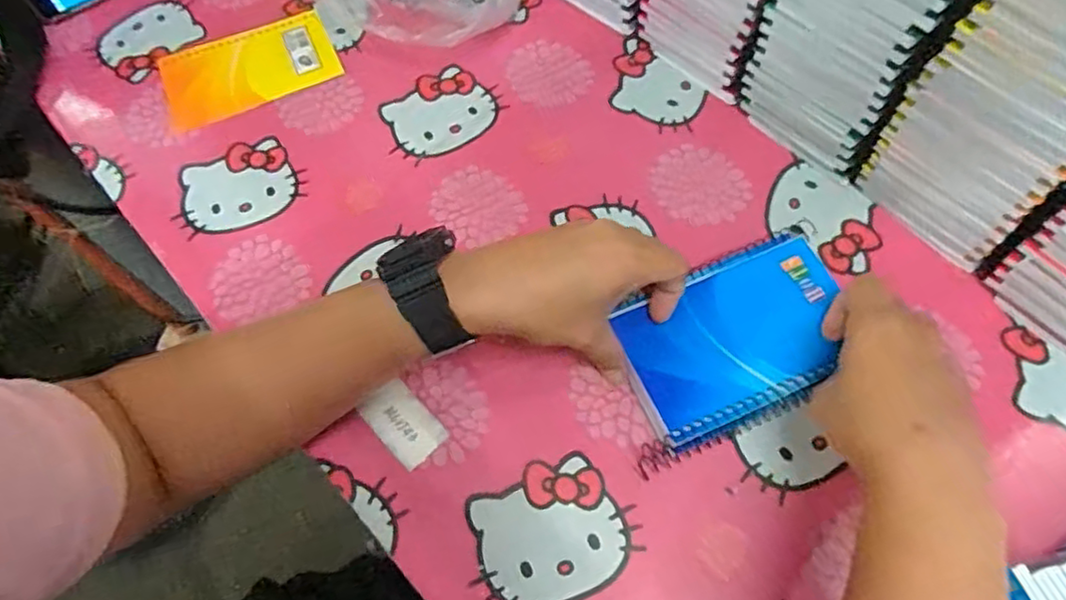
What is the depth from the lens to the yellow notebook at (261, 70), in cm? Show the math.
Edge pixels: (164, 99), (332, 43)
Real size parallel to the image plane ~ 13.8 cm
Size in pixels = sqrt((332 - 164)**2 + (99 - 43)**2) = 177 px
Focal length ~ 650 px
Depth = focal length * real size / size in pixels = 650 * 13.8 / 177 = 50.7 cm
